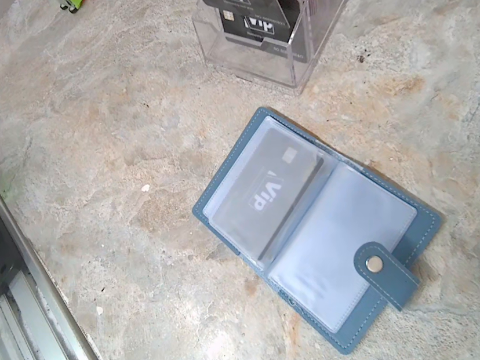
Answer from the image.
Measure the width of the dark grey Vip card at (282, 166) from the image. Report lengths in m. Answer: Best guess: 0.050 meters.
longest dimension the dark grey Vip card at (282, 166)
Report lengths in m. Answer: About 0.089 meters.
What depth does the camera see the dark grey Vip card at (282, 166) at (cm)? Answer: Close to 30.2 centimeters.
